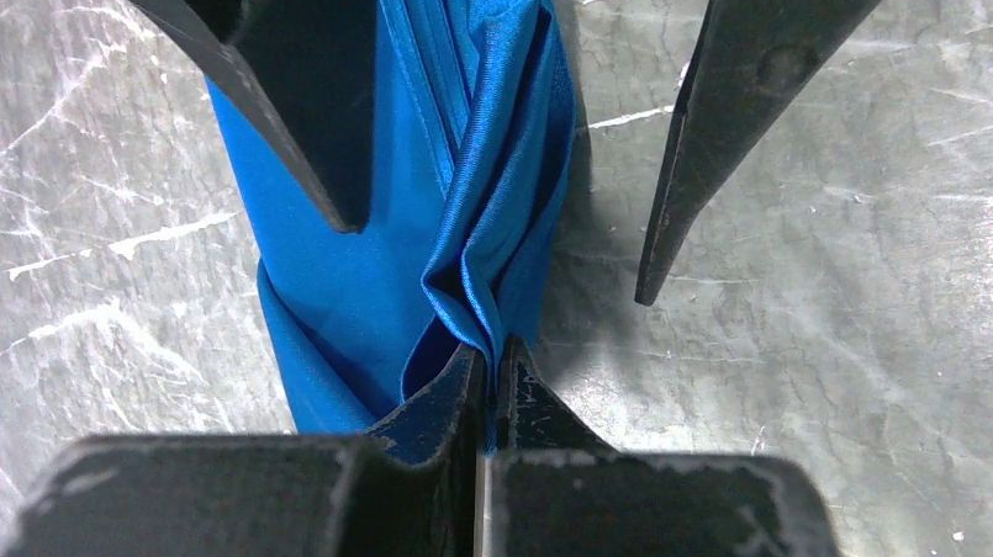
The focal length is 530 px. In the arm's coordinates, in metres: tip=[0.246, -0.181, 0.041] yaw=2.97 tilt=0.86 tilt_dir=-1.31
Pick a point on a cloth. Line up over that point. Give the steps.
Cloth: pixel (358, 316)
Spot straight below the gripper: (547, 323)
Offset right in the image ≈ -0.069 m
Offset up in the image ≈ -0.002 m
Image right, in the arm's axes = (cos(yaw), sin(yaw)) = (cos(2.97), sin(2.97)) = (-0.985, 0.171)
Image up, in the arm's axes = (-sin(yaw), cos(yaw)) = (-0.171, -0.985)
Move = offset right · image right + offset up · image up = -0.069 · (-0.985, 0.171) + (-0.002) · (-0.171, -0.985) = (0.068, -0.010) m
Target = tip + move = (0.246, -0.181) + (0.068, -0.010) = (0.314, -0.191) m
Length of the move = √(0.068² + (-0.010)²) = 0.069 m
Lined up to begin with (within 0.02 m)? 0.069 ≥ 0.02, so no
